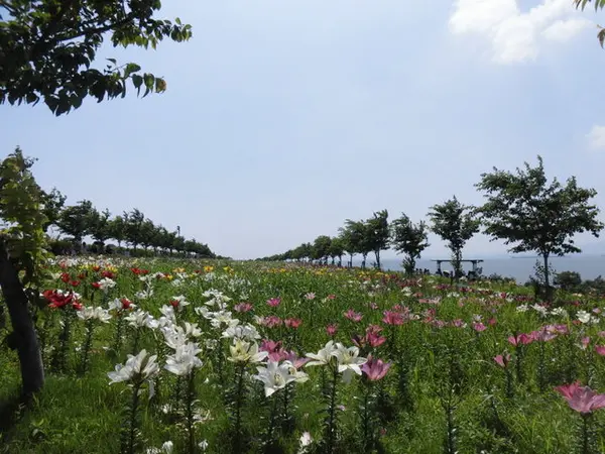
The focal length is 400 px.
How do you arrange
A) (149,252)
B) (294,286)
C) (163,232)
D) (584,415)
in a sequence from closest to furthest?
(584,415) → (294,286) → (149,252) → (163,232)

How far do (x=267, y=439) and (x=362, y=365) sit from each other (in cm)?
71

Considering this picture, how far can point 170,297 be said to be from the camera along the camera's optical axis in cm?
773

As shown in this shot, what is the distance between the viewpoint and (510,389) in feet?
11.6

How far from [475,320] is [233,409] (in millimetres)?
4010

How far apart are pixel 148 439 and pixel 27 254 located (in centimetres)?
160

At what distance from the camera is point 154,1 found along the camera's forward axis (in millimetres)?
3127

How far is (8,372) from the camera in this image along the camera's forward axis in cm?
390

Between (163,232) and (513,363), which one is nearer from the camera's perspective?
(513,363)

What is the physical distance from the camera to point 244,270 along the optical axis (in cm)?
1586

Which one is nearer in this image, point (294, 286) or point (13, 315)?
point (13, 315)

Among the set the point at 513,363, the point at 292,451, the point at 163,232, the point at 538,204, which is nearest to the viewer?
the point at 292,451

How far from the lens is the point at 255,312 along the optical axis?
22.7 feet

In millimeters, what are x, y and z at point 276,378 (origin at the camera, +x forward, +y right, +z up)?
(2111, -137, -810)

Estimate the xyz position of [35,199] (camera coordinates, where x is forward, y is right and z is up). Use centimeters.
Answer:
(300, -202, 21)

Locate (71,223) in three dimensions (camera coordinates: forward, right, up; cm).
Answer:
(3797, -2221, 34)

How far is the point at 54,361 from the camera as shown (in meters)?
4.17

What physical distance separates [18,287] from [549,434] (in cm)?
402

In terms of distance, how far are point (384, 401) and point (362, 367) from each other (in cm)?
124

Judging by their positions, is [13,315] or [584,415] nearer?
[584,415]

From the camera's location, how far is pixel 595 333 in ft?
19.8

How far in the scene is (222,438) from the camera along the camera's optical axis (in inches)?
103

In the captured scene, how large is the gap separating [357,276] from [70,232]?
34825 millimetres
